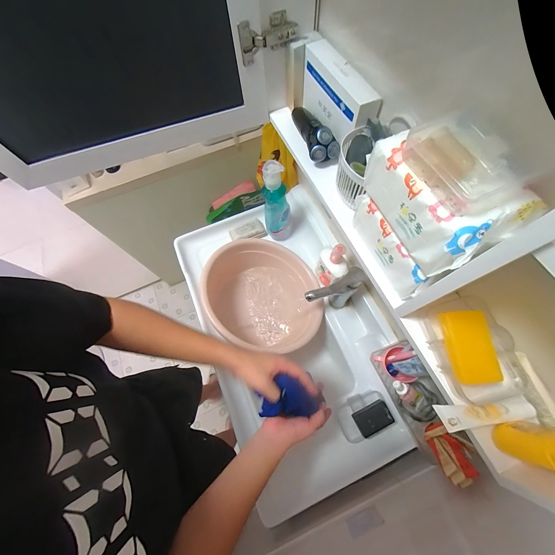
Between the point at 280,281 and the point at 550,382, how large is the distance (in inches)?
25.78

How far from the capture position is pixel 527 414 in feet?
0.980

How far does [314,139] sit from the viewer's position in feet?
1.491

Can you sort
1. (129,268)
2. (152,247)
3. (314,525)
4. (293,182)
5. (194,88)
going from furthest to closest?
(129,268)
(152,247)
(293,182)
(314,525)
(194,88)

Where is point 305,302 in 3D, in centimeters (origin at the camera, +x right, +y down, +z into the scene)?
(8.9, 8.0, 78.4)

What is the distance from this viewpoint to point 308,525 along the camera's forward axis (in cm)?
53.0

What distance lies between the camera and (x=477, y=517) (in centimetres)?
37.1

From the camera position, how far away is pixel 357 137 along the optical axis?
399mm

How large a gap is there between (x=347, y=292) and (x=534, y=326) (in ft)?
1.174

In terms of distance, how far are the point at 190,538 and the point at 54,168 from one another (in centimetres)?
69.1

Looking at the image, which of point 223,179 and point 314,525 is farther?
point 223,179

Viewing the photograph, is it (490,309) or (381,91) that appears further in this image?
(381,91)

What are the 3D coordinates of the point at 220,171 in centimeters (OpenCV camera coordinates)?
(-24.0, -44.8, 103.1)

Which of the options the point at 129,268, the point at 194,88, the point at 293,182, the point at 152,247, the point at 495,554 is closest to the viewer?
the point at 495,554

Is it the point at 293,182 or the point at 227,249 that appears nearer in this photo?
the point at 227,249

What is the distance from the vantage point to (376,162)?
0.291 m

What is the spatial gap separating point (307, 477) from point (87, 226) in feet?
8.081

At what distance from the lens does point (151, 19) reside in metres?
0.240

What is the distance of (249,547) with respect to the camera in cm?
52.8

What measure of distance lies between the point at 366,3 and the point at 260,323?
2.416 ft

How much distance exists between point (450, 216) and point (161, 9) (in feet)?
1.117

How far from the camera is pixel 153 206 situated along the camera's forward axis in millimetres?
1032

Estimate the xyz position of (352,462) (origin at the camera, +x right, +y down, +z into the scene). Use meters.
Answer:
(0.179, 0.438, 0.577)
